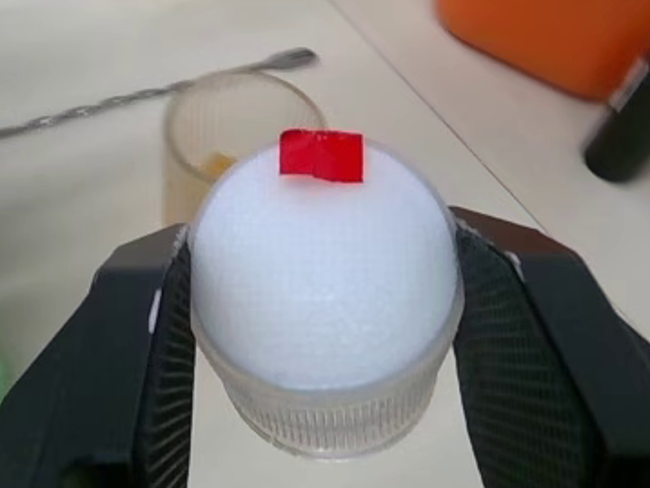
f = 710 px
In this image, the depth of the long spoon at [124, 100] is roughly 407 mm.
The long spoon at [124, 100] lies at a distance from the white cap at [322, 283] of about 350 mm.
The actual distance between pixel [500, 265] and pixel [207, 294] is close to 37 mm.
